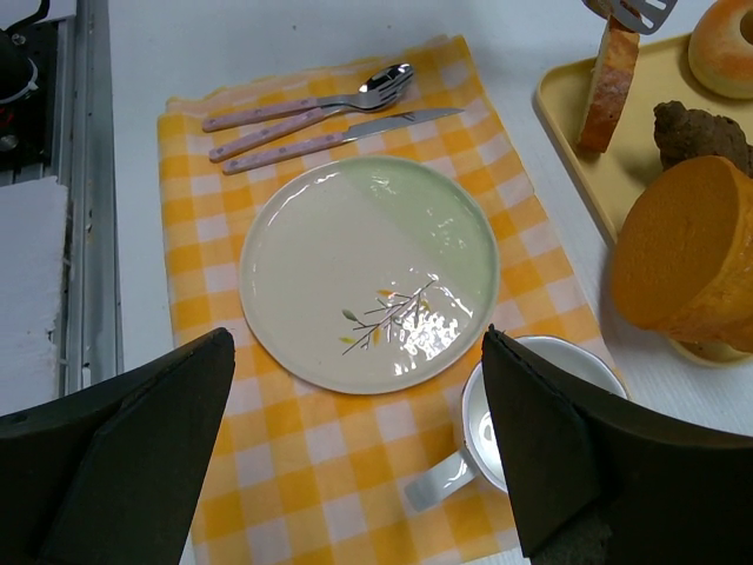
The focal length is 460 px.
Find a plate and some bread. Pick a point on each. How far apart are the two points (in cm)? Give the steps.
Plate: pixel (370, 285), depth ~ 36.9 cm
Bread: pixel (610, 81), depth ~ 35.3 cm
Gap across the image ~ 24.4 cm
Depth gap = 36.9 - 35.3 = 1.6 cm
Distance = sqrt(gap across the image**2 + depth gap**2) = sqrt(24.4**2 + 1.6**2) = 24.5 cm
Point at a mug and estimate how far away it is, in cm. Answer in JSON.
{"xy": [477, 458], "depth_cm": 21.9}
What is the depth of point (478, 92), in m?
0.440
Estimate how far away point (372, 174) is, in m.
0.411
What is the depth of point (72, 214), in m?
0.431
